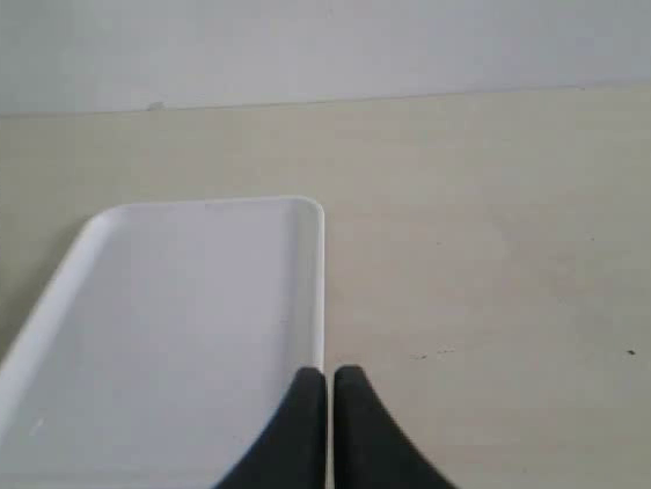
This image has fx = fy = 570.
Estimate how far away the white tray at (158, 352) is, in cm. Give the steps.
Actual size ≈ 20.7 cm
Opposite edges: (9, 352), (322, 342)
Apparent size = √((322 - 9)² + (352 - 342)²) = 313 px
Distance from the camera = focal length · actual size / apparent size = 570 · 20.7 / 313 = 37.7 cm
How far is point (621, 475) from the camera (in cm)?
29.5
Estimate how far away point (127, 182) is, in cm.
57.3
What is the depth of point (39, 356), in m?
0.39
